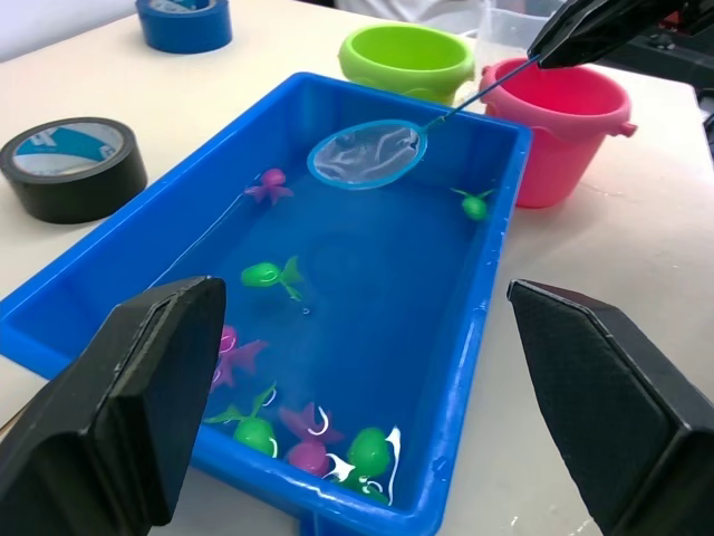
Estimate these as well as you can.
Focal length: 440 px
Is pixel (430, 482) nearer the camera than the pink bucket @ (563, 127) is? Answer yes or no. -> yes
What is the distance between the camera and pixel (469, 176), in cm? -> ~34.8 cm
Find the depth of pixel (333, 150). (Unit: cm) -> ~32.3 cm
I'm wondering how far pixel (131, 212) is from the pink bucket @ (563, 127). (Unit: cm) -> ~29.1 cm
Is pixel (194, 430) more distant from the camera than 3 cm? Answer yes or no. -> yes
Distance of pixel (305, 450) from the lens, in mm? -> ~210 mm
